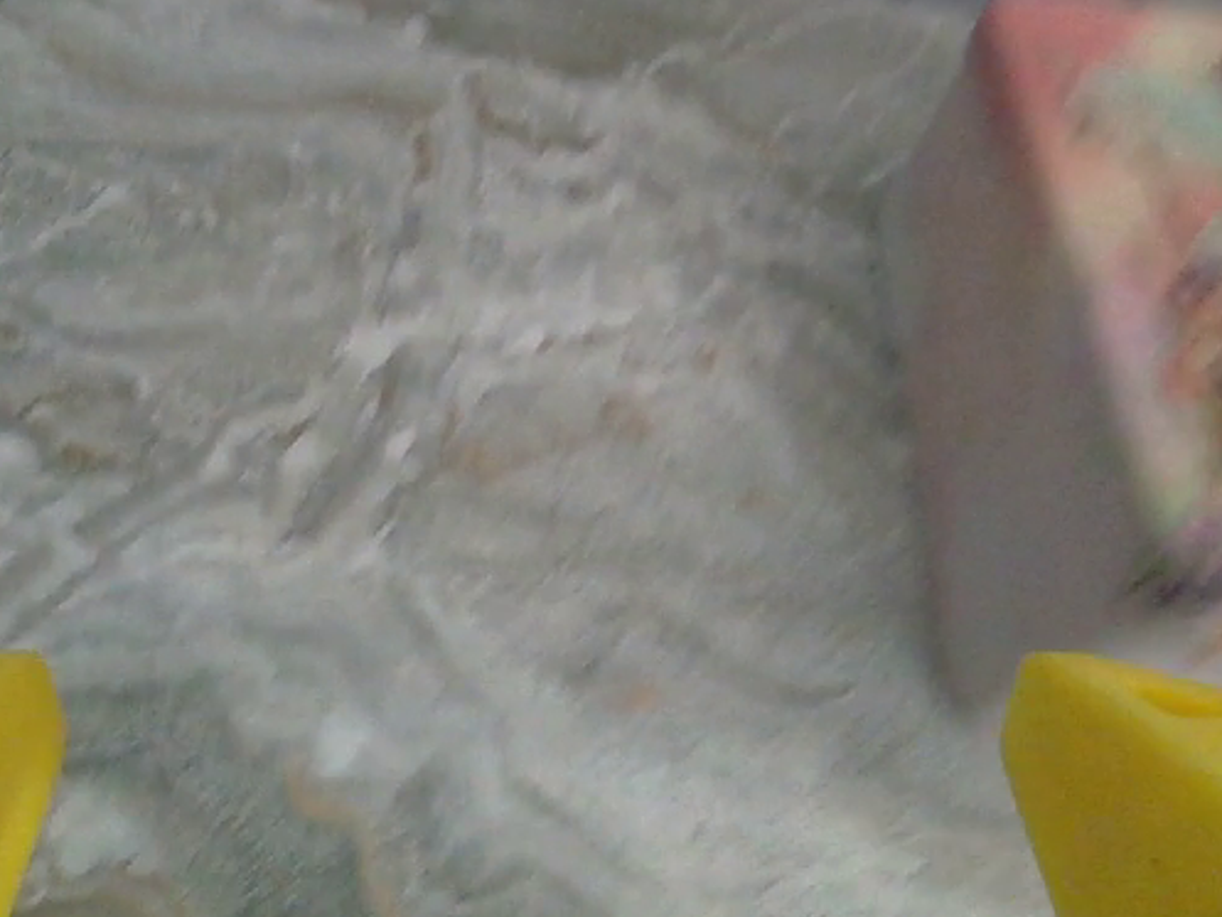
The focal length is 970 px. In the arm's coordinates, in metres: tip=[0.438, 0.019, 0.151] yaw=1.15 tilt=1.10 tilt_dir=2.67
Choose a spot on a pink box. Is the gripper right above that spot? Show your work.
Pink box: at (1097, 185)
Spot straight below the gripper: (462, 901)
Offset right in the picture ≈ 0.129 m
Offset up in the picture ≈ 0.128 m
Picture right, in the arm's axes = (cos(yaw), sin(yaw)) = (cos(1.15), sin(1.15)) = (0.408, 0.913)
Picture up, in the arm's axes = (-sin(yaw), cos(yaw)) = (-0.913, 0.408)
Move = offset right · picture right + offset up · picture up = 0.129 · (0.408, 0.913) + 0.128 · (-0.913, 0.408) = (-0.064, 0.170) m
Target = tip + move = (0.438, 0.019) + (-0.064, 0.170) = (0.374, 0.189) m
Distance to move = √((-0.064)² + 0.170²) = 0.182 m
Lined up (within 0.02 m)? 0.182 ≥ 0.02, so no
